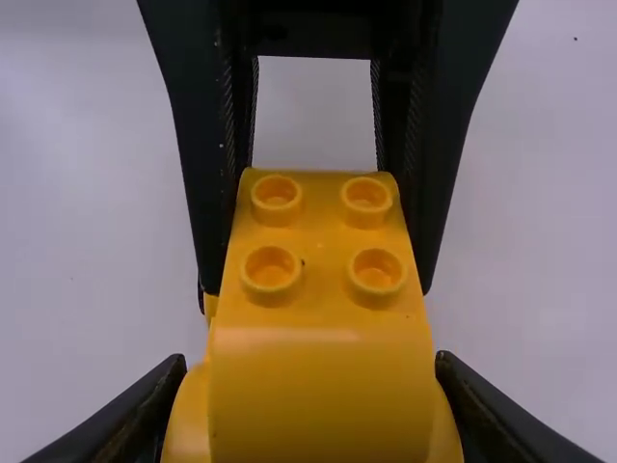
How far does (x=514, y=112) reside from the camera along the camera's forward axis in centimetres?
21.0

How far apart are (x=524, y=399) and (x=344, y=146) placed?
0.12 m

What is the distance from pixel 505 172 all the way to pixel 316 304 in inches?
5.85

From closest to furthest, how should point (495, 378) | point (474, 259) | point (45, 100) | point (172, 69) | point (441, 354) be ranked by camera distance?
point (172, 69) < point (441, 354) < point (495, 378) < point (474, 259) < point (45, 100)

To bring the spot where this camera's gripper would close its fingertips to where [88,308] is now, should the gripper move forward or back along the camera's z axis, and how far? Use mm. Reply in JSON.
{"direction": "forward", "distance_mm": 24}

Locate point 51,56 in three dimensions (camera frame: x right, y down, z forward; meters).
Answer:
(-0.152, -0.105, 0.220)

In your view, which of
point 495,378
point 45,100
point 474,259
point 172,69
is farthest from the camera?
point 45,100

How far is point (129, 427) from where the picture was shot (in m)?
0.07

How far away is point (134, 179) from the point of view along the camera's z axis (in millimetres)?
157

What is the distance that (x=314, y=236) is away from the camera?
74mm

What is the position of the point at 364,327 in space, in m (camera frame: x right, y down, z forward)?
(0.009, 0.015, 0.062)

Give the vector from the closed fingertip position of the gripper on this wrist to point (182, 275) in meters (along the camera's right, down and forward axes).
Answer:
(-0.044, -0.021, 0.034)

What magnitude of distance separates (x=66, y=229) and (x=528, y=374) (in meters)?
0.17

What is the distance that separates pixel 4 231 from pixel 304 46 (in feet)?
0.41

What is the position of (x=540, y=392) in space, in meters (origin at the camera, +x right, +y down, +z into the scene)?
(0.068, 0.046, 0.110)

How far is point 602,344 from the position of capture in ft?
0.40

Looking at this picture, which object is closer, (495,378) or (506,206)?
(495,378)

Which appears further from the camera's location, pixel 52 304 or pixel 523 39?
pixel 523 39

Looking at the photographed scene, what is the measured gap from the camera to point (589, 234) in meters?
0.15

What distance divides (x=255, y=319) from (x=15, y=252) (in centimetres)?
11.6

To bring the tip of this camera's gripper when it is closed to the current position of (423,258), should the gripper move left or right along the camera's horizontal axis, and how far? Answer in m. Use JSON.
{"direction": "right", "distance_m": 0.025}

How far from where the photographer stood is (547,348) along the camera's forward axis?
0.391 feet

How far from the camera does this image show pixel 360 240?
0.243ft

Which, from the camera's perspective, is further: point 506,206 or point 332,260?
point 506,206

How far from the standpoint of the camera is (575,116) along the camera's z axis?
0.694ft

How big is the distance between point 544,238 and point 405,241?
0.348ft

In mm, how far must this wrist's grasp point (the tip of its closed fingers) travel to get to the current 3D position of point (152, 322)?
55
